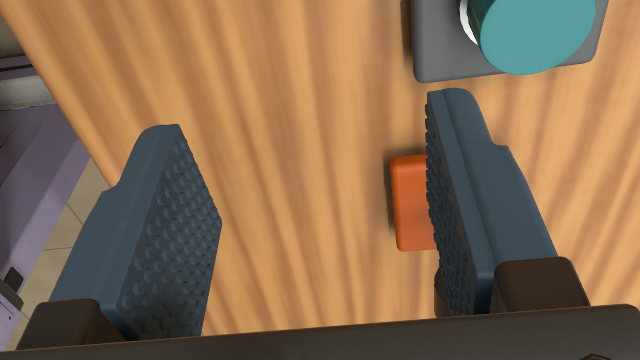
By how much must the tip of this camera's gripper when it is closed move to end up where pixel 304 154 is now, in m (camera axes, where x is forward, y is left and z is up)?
(0.469, 0.017, 0.027)

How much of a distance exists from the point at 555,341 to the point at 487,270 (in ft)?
0.059

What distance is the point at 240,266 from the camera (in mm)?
758

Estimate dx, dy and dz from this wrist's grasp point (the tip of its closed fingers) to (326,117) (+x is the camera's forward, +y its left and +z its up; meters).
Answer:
(0.430, -0.009, 0.067)

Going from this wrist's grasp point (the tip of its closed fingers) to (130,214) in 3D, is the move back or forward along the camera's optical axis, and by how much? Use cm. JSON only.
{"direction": "back", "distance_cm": 3.1}

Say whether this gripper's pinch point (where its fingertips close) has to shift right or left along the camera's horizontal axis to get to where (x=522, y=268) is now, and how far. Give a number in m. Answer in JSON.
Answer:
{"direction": "right", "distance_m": 0.033}

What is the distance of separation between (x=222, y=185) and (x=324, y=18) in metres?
0.262

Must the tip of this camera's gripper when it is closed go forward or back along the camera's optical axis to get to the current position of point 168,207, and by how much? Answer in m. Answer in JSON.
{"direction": "back", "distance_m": 0.023}

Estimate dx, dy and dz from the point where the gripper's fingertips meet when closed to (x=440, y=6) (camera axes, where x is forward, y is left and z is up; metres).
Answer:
(0.299, -0.107, 0.147)

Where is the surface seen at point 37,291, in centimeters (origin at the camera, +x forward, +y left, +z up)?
(224.5, 127.8, -50.5)

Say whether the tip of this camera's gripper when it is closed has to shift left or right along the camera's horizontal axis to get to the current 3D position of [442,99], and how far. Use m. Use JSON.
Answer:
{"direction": "right", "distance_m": 0.030}

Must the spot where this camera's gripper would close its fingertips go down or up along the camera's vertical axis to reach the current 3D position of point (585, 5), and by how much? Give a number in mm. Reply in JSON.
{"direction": "up", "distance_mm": 124}

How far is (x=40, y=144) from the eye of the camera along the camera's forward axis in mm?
1091

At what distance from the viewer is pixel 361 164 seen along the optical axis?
2.002 ft

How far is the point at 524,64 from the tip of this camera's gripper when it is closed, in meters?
0.326

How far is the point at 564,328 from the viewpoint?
0.203 feet

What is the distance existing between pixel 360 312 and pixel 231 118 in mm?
442

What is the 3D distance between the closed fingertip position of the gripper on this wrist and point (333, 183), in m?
0.503

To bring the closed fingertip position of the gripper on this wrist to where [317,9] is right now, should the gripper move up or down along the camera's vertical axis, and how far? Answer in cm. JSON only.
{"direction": "up", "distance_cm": 15.8}

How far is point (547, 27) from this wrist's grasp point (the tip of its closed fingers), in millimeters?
320
